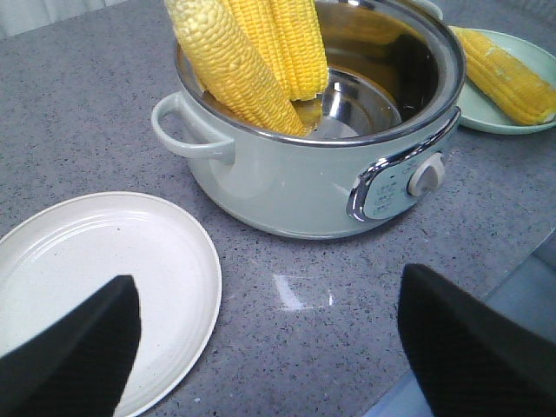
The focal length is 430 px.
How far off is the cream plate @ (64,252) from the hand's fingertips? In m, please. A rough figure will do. 0.31 m.
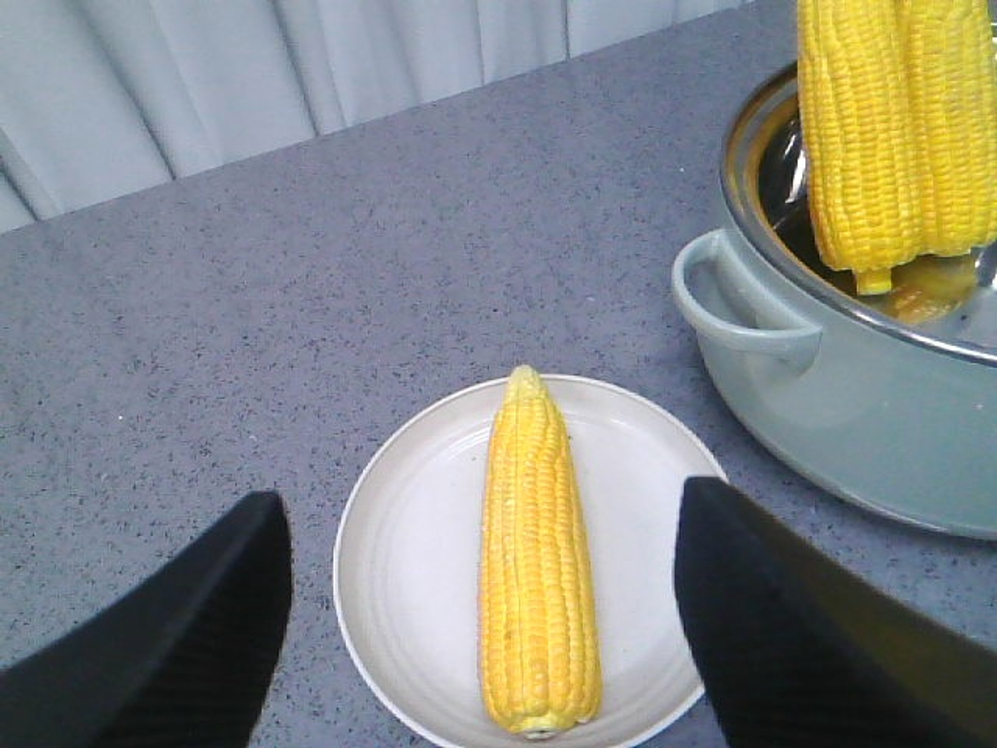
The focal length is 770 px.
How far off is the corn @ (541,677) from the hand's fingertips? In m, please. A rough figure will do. 0.22 m.
